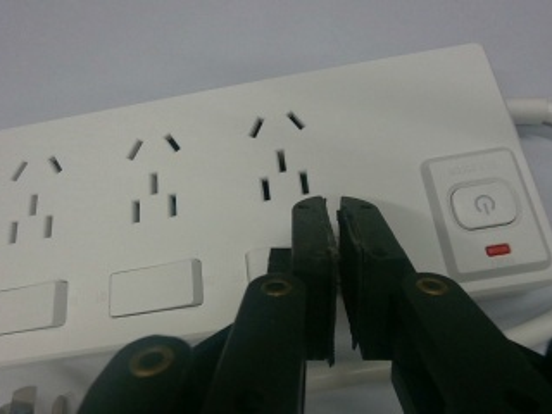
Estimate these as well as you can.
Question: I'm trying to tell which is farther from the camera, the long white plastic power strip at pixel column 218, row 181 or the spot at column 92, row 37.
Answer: The spot at column 92, row 37 is further away.

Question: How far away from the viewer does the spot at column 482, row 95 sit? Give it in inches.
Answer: I'd estimate 4.7 inches.

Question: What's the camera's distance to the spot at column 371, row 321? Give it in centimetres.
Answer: The camera is 7.2 centimetres from the spot at column 371, row 321.

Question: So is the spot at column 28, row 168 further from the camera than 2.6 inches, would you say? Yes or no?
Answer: Yes.

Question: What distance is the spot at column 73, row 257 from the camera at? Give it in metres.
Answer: I'd say 0.126 metres.

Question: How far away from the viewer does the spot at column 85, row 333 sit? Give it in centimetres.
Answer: Depth: 11.7 centimetres.

